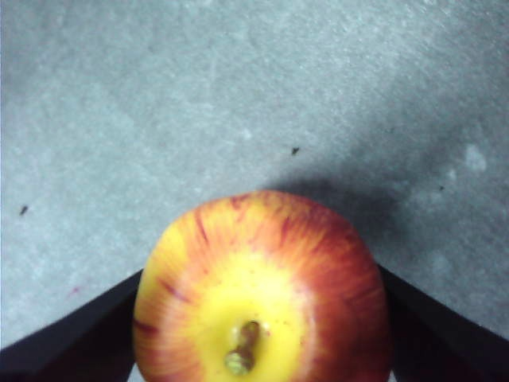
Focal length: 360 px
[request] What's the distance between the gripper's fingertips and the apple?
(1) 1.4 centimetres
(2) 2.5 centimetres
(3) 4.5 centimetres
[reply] (3)
